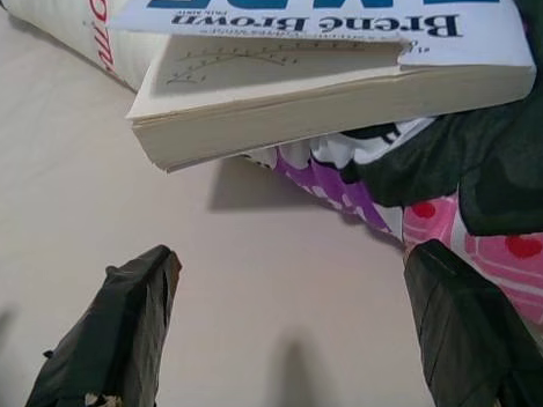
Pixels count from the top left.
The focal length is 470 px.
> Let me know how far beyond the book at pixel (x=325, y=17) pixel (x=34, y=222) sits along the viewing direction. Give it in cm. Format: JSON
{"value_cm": 10.5}
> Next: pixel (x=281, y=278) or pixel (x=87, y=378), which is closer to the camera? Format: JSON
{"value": "pixel (x=87, y=378)"}
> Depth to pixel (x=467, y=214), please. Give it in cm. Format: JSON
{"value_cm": 15.7}
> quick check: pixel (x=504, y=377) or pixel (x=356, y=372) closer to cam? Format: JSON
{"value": "pixel (x=504, y=377)"}
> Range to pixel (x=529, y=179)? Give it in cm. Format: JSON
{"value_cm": 14.2}
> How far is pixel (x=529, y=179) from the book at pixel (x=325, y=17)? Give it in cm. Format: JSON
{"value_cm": 8.9}
